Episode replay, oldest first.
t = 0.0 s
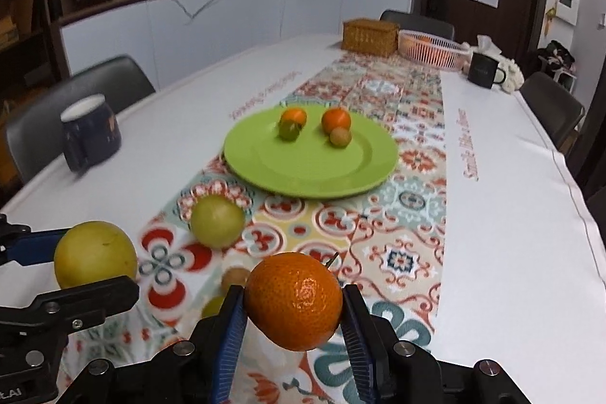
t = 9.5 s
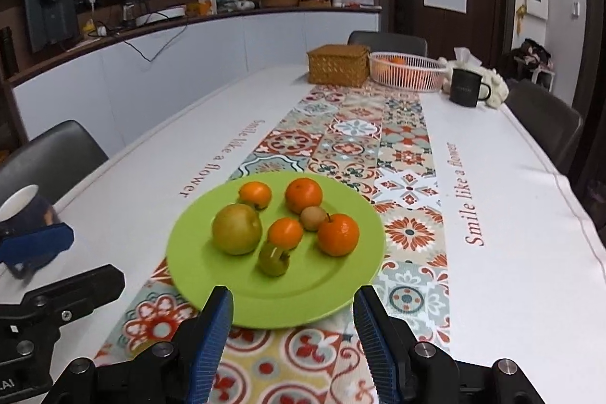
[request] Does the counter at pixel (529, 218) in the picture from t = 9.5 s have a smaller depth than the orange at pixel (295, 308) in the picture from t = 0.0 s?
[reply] No
